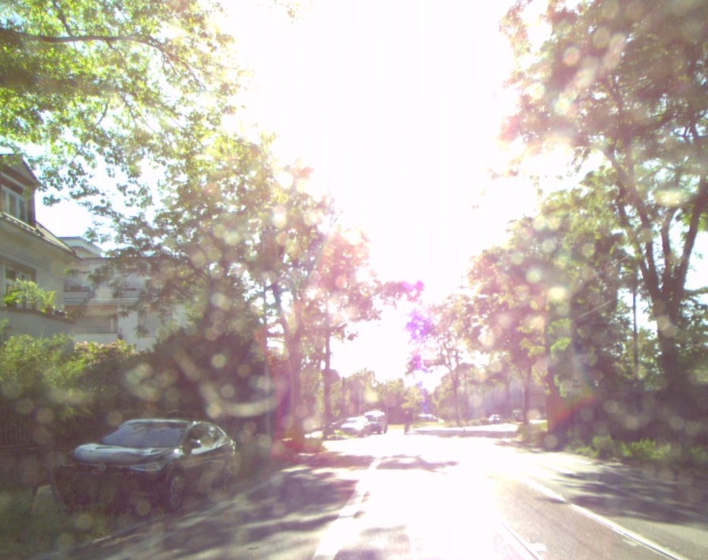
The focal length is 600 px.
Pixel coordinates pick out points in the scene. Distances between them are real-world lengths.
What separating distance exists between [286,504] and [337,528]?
3116mm

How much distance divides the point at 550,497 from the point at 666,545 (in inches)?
170

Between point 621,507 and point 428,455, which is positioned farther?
point 428,455

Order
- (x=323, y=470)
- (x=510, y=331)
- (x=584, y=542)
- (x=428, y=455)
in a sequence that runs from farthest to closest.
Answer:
1. (x=510, y=331)
2. (x=428, y=455)
3. (x=323, y=470)
4. (x=584, y=542)

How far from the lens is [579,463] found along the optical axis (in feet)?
58.5

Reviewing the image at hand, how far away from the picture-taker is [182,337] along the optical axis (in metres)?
29.3

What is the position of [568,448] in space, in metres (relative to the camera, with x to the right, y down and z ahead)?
(8.91, 6.79, 22.88)

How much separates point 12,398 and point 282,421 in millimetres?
26133

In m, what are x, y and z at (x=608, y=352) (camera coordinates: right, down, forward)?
(28.64, 7.85, 63.52)

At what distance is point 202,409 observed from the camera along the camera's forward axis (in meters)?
28.3

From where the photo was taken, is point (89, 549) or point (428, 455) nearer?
point (89, 549)

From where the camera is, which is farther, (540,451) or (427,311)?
(427,311)

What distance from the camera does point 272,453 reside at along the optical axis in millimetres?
18760

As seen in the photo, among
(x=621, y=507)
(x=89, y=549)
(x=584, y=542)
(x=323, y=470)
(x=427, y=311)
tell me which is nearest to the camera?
(x=584, y=542)

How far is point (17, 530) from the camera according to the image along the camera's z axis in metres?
7.99

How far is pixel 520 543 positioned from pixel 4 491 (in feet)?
35.3

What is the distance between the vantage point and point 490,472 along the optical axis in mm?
15461

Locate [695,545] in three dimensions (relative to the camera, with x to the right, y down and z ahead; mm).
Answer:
(4294, 3234, 6472)

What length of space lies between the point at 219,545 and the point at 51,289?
19.6m

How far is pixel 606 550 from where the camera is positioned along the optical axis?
631cm

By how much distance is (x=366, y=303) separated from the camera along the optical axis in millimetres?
39556

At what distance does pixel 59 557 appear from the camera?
7.25 m

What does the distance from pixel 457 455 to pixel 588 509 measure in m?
13.7
